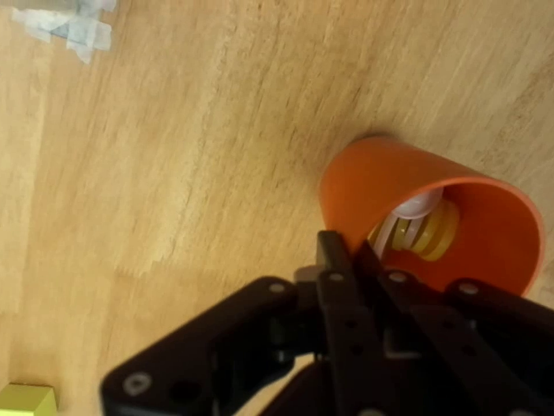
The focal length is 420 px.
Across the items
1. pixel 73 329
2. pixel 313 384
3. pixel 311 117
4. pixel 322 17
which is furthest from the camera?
pixel 73 329

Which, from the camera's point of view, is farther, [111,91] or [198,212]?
[198,212]

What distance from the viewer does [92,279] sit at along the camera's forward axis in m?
0.27

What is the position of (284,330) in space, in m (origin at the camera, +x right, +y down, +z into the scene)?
(0.002, 0.035, 0.121)

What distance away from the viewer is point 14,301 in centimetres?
27.8

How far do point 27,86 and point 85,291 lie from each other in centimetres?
13.1

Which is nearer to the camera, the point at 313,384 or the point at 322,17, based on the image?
the point at 313,384

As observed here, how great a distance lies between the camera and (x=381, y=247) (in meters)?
0.21

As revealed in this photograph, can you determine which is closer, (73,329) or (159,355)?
(159,355)

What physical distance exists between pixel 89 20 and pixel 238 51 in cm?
7.3

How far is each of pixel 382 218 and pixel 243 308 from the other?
6.3cm

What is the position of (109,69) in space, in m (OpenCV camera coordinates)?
(-0.085, -0.071, 0.215)

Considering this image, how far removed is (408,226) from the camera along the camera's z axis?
212 mm

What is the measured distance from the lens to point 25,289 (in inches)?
10.76

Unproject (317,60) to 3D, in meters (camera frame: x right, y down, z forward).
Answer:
(0.020, -0.074, 0.214)

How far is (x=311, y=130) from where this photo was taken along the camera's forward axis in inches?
9.02

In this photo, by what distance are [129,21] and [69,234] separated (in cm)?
13.1

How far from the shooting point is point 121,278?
0.27 m

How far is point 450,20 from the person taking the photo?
8.12 inches

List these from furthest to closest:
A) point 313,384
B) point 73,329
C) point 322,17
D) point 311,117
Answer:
point 73,329
point 311,117
point 322,17
point 313,384

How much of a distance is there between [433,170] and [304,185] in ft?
0.31

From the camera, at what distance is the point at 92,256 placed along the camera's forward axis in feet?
0.86
